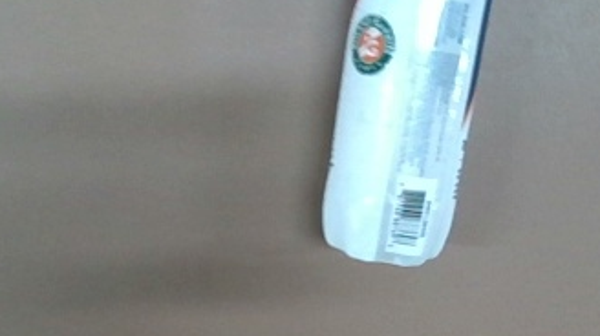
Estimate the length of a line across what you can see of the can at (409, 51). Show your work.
Real span ≈ 6.9 cm
Endpoints: (346, 40), (477, 64)
Span in the image = √((477 - 346)² + (64 - 40)²) = 133 px
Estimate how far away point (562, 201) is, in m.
0.45
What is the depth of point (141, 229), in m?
0.46
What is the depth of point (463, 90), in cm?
36.5
